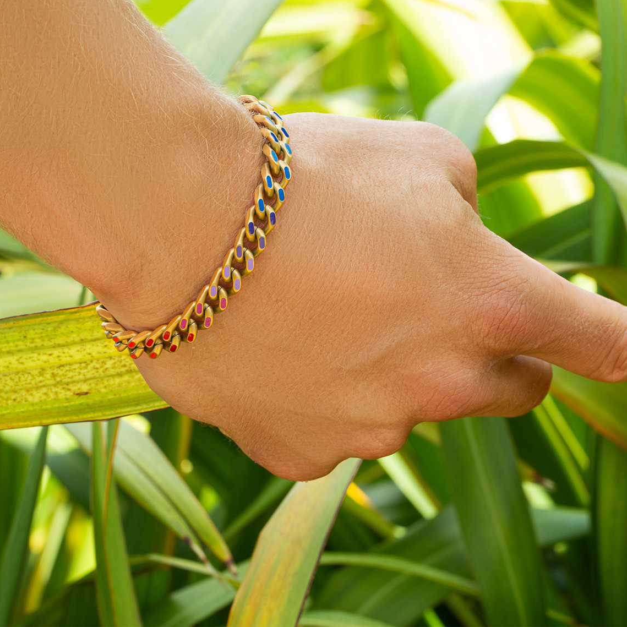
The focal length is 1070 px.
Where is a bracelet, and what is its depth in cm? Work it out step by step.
Location: (235, 255)
Endpoints: (151, 357), (287, 133)
Span in the image = sqrt((287 - 151)**2 + (357 - 133)**2) = 262 px
True span ~ 6.3 cm
Depth = focal length * true span / span in the image = 1070 * 6.3 / 262 = 25.7 cm
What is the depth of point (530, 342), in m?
0.266
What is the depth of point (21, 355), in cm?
27.7
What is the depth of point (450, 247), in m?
0.262
